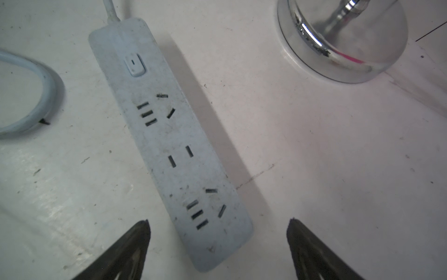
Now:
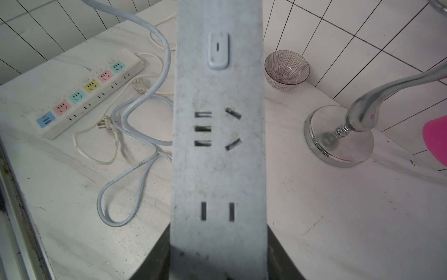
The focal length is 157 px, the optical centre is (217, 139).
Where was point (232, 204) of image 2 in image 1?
moved
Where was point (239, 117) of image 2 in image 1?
moved
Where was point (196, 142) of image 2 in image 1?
moved
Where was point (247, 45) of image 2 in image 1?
moved
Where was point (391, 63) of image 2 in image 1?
out of view
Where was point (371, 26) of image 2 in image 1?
out of view
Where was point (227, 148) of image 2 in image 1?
moved
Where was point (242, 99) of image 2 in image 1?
moved
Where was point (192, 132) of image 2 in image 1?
moved
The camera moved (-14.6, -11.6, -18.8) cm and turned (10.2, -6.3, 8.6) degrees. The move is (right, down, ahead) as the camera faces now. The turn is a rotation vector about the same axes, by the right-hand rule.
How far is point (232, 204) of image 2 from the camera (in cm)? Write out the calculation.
Match in image 1: it moved, so can't triangulate
Depth by eye ~ 7.3 cm
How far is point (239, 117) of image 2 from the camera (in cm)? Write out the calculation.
Match in image 1: it moved, so can't triangulate
Depth by eye ~ 7.7 cm
